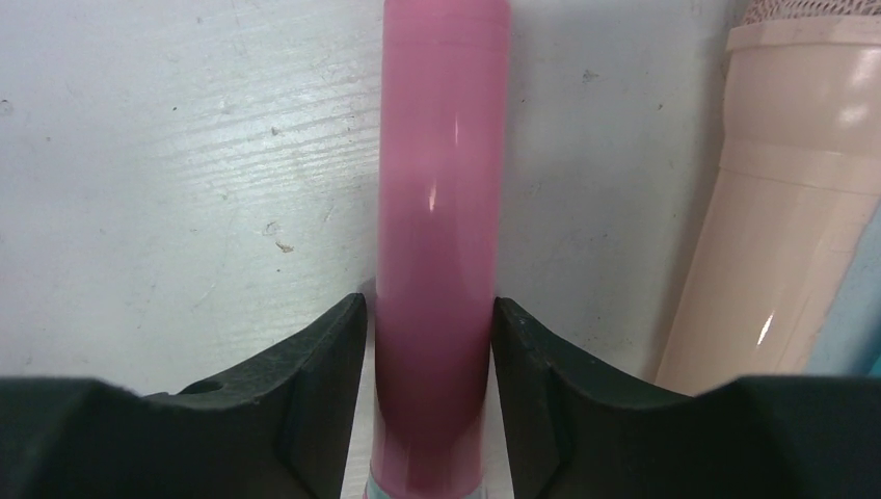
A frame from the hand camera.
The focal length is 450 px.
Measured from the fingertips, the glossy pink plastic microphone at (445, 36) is 81 mm away.
